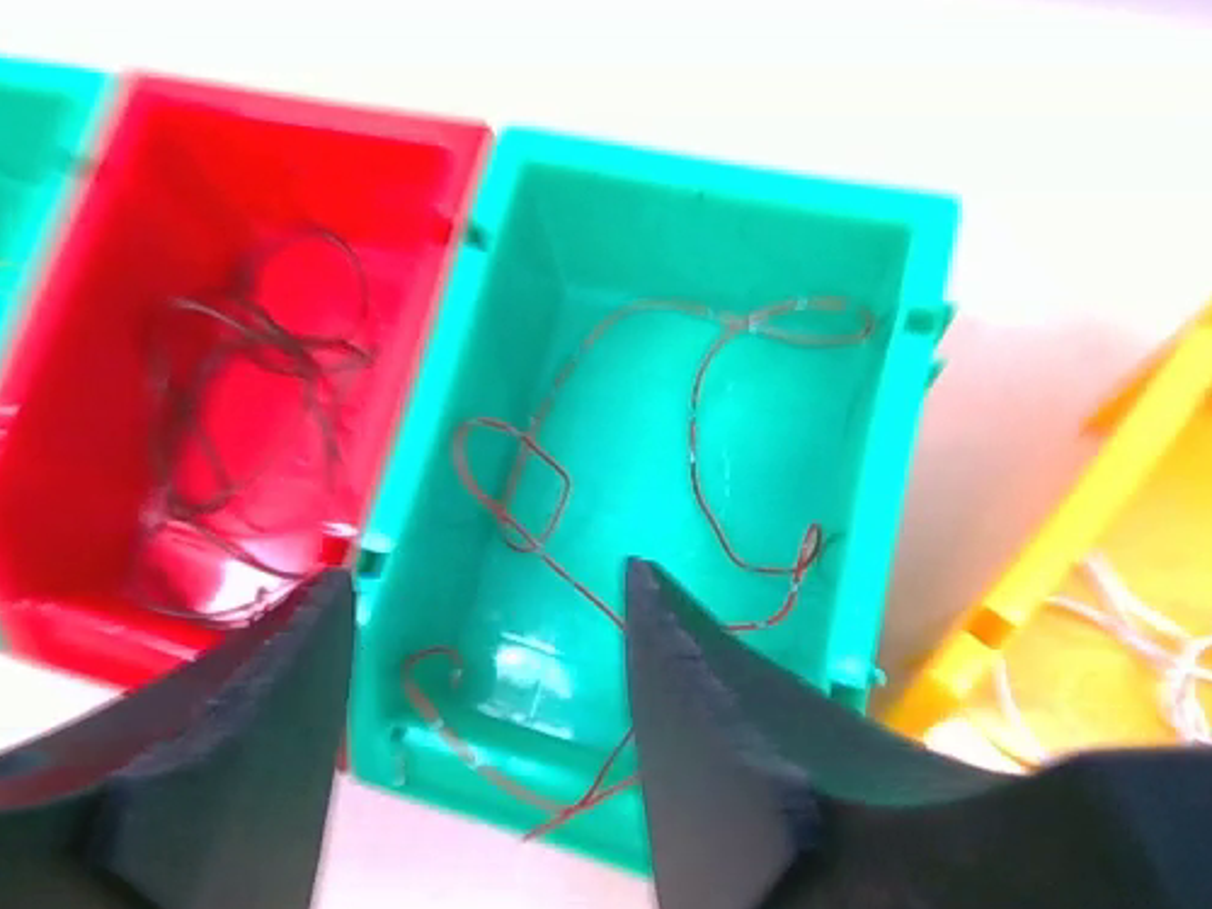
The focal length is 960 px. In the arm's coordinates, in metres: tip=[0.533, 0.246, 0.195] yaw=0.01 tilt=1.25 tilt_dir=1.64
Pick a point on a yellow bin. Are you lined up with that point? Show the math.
Yellow bin: pixel (1181, 502)
Spot straight below the gripper: (599, 704)
Error right in the picture ≈ 0.169 m
Error up in the picture ≈ 0.049 m
Picture right, in the arm's axes = (cos(yaw), sin(yaw)) = (cos(0.01), sin(0.01)) = (1.000, 0.010)
Picture up, in the arm's axes = (-sin(yaw), cos(yaw)) = (-0.010, 1.000)
Move = error right × picture right + error up × picture up = 0.169 × (1.000, 0.010) + 0.049 × (-0.010, 1.000) = (0.169, 0.051) m
Goal = tip + move = (0.533, 0.246) + (0.169, 0.051) = (0.702, 0.297) m
Length of the move = √(0.169² + 0.051²) = 0.177 m
Lined up (within 0.02 m)? 0.177 ≥ 0.02, so no
